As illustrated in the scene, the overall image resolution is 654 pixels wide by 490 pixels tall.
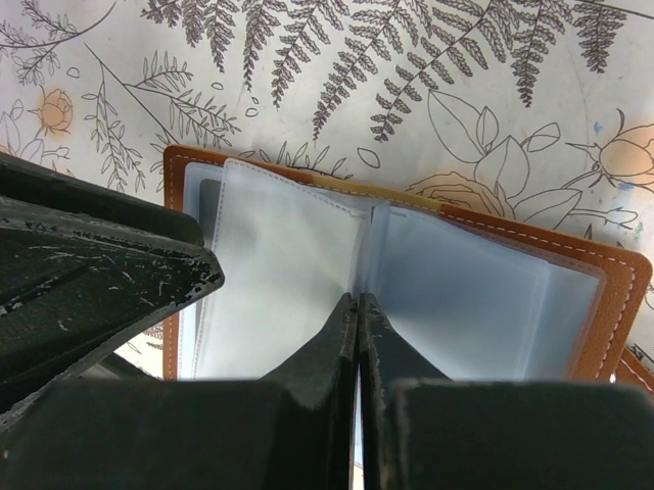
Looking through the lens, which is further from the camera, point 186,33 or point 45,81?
point 45,81

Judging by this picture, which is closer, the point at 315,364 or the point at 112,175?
the point at 315,364

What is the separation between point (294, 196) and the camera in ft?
0.476

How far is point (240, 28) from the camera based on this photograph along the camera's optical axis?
153mm

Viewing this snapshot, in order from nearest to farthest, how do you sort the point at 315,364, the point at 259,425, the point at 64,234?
the point at 259,425, the point at 315,364, the point at 64,234

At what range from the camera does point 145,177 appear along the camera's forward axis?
0.607 feet

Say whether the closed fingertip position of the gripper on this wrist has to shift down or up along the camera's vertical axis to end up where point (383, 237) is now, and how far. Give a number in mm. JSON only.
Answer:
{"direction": "up", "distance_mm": 22}

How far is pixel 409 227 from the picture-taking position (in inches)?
5.25

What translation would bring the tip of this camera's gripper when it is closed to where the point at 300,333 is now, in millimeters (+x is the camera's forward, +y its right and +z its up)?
(8, -20, -11)

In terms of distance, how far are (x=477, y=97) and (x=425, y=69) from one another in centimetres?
1.8

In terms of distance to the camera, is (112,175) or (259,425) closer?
(259,425)

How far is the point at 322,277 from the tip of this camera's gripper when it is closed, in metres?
0.016

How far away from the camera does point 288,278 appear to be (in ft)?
0.503

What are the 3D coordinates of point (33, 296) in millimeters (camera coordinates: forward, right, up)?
(111, -70, -12)

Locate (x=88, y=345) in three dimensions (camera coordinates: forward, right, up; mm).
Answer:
(120, -62, -27)

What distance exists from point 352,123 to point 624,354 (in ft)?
0.357

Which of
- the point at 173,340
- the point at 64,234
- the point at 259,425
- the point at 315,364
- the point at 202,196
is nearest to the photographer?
the point at 259,425

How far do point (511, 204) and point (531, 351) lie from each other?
0.142 ft

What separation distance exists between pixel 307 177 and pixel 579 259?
3.51 inches

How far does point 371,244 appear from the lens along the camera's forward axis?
13.9 cm

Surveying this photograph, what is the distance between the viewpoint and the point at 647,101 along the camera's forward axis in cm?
10.9

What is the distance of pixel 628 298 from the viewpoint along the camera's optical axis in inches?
4.45

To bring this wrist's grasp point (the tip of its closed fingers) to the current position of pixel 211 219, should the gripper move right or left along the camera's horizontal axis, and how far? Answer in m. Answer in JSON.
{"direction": "left", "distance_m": 0.052}

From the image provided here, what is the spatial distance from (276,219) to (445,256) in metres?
0.057

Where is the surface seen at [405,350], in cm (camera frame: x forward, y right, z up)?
(9.4, 1.7, -2.3)

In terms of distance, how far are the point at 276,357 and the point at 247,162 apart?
0.071 m

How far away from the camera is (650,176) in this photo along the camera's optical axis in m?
0.112
